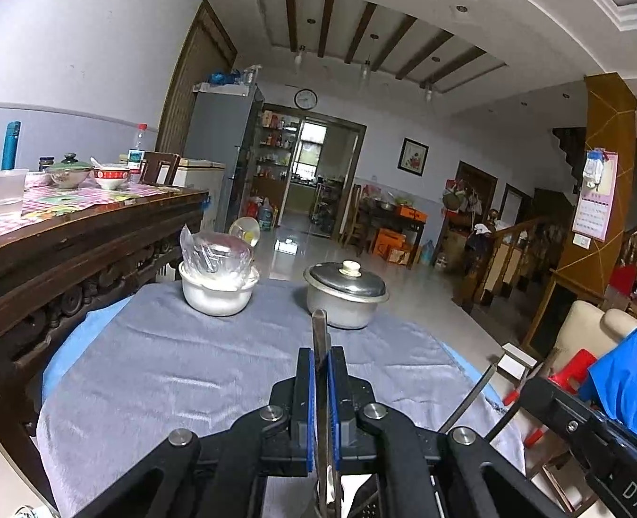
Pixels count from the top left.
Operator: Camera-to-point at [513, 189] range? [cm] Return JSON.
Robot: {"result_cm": 486}
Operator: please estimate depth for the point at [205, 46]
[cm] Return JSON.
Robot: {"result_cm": 235}
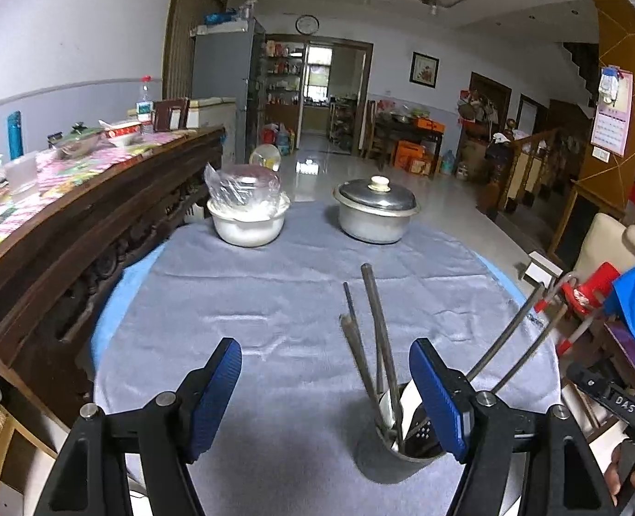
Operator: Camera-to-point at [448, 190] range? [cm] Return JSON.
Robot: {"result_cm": 352}
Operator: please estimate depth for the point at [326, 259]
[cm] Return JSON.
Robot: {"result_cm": 59}
